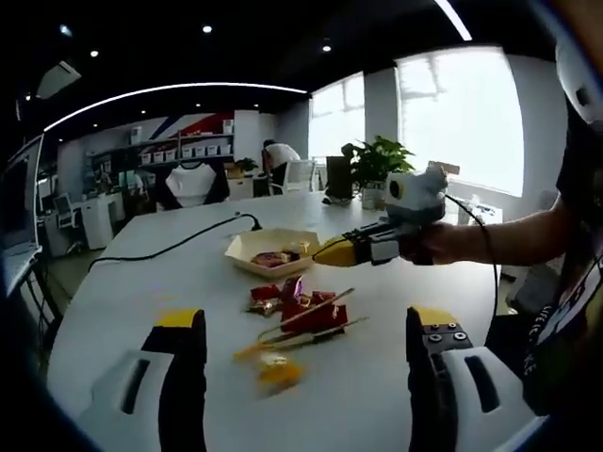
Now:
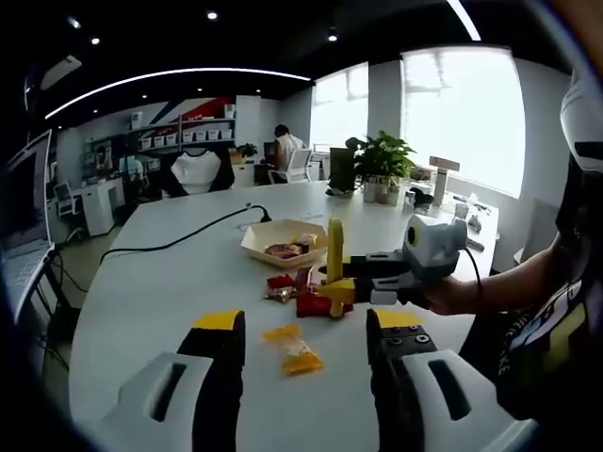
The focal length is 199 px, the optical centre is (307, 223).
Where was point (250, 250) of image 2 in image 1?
[235, 259]
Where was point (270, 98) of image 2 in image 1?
[268, 112]
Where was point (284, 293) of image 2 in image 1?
[268, 305]
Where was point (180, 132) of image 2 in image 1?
[179, 147]
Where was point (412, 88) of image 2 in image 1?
[408, 95]
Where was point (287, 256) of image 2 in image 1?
[275, 265]
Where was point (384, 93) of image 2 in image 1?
[380, 102]
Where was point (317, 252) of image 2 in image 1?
[307, 260]
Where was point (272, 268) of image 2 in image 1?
[258, 279]
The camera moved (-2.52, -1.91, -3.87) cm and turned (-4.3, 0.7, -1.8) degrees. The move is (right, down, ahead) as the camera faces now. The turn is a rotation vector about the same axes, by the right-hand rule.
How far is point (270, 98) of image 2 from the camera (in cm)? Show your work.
In image 1: (268, 112)
Lens distortion: too large to triangulate
Depth ≈ 452.1 cm
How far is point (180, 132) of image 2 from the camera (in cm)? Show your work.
In image 1: (179, 147)
Lens distortion: too large to triangulate
Depth ≈ 350.1 cm
